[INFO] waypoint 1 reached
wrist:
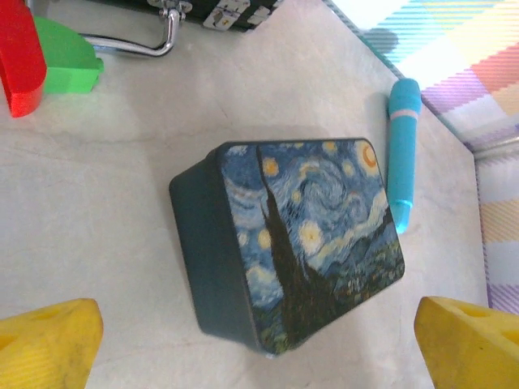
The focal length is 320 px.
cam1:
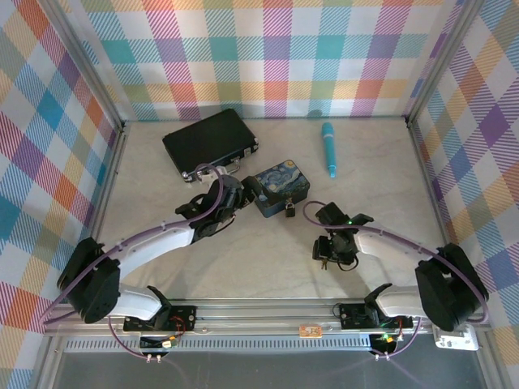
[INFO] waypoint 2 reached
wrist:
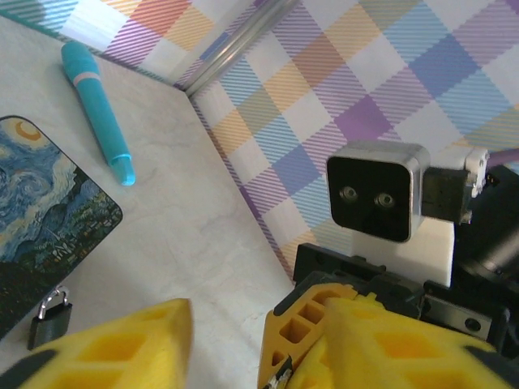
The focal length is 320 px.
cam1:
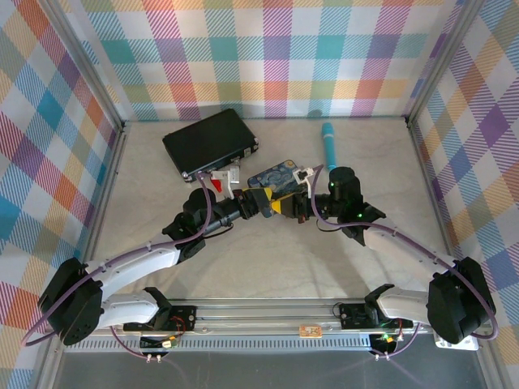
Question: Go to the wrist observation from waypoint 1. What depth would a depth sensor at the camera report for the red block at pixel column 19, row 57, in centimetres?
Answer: ~17.2 cm

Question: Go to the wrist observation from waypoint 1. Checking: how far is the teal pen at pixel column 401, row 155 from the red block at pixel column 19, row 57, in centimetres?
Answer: ~41.7 cm

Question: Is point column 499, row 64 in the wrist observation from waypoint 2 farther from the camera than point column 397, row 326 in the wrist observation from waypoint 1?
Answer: yes

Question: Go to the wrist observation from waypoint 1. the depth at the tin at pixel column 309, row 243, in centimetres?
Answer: ~21.4 cm

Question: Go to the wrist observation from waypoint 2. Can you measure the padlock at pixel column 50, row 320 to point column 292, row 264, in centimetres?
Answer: ~55.9 cm

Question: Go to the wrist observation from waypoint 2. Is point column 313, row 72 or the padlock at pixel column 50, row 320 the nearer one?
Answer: the padlock at pixel column 50, row 320

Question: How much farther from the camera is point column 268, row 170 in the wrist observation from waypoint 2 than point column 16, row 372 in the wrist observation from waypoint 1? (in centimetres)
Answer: 70.5 cm

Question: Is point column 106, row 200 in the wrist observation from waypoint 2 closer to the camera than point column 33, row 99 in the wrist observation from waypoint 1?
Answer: no

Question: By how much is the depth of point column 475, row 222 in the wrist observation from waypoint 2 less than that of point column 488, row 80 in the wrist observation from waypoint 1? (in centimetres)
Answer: 36.5 cm

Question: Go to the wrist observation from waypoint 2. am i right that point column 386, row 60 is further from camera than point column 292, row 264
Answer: no

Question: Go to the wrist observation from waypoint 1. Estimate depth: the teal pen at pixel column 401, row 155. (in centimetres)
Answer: ~42.9 cm

